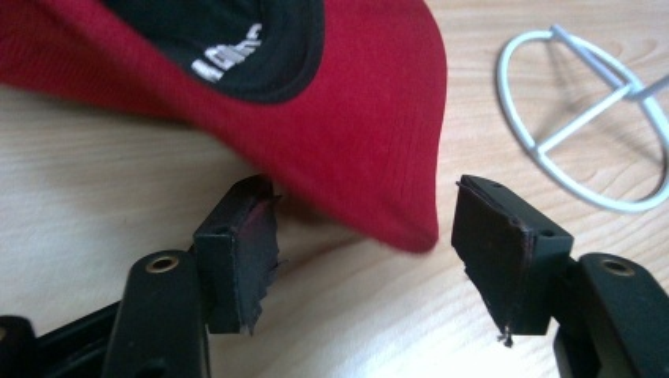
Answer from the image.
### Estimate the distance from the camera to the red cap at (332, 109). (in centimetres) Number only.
16.5

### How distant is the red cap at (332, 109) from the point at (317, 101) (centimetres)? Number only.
0.8

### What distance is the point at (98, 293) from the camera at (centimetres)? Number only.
11.7

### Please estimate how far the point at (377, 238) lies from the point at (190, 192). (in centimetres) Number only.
7.9

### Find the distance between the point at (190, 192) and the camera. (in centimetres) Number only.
13.8

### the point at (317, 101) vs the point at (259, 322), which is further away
point at (317, 101)

